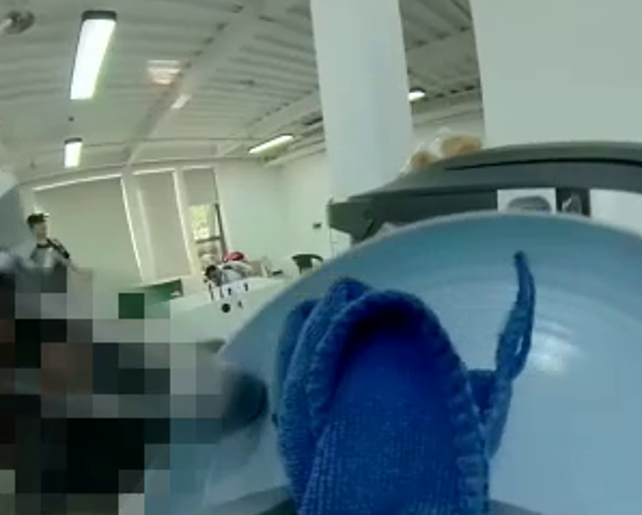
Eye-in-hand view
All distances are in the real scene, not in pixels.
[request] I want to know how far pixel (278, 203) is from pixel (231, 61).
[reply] Roughly 3.26 m.
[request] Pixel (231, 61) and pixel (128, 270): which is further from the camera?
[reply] Pixel (128, 270).
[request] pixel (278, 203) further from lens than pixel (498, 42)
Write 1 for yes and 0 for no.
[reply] 1
